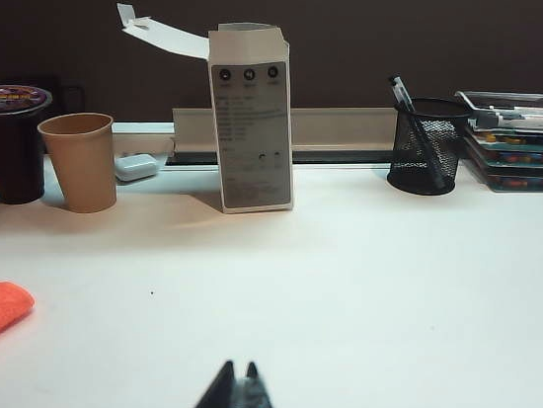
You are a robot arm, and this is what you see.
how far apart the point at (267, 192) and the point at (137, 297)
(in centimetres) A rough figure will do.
About 18 cm, straight-line.
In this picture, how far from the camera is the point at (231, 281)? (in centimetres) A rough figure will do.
Maybe 39 cm.
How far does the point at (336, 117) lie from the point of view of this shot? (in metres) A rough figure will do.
Depth: 0.70 m.
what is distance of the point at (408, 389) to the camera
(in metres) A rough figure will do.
About 0.29 m from the camera.
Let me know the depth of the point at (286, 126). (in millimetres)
That's 459 mm.
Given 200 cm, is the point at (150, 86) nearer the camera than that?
Yes.
